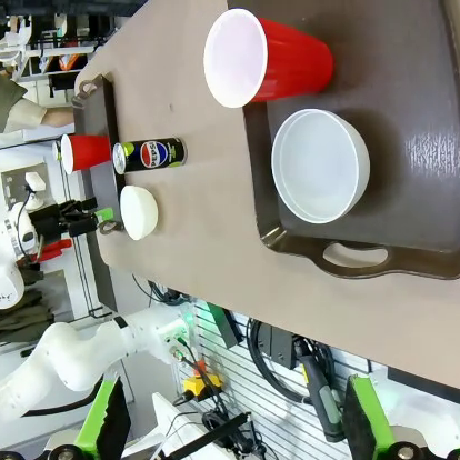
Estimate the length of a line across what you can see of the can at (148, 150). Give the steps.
True size: about 4.8 cm
Opposite edges: (147, 140), (151, 169)
Size in the image = sqrt((151 - 147)^2 + (169 - 140)^2) = 29 px
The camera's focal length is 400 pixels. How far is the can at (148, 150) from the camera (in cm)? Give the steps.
Depth = focal length * true size / size in the image = 400 * 4.8 / 29 = 66.2 cm
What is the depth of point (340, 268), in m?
0.41
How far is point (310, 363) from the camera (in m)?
0.70
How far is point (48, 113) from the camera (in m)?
3.01
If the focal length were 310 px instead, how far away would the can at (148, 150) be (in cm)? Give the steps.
Depth = focal length * true size / size in the image = 310 * 4.8 / 29 = 51.3 cm
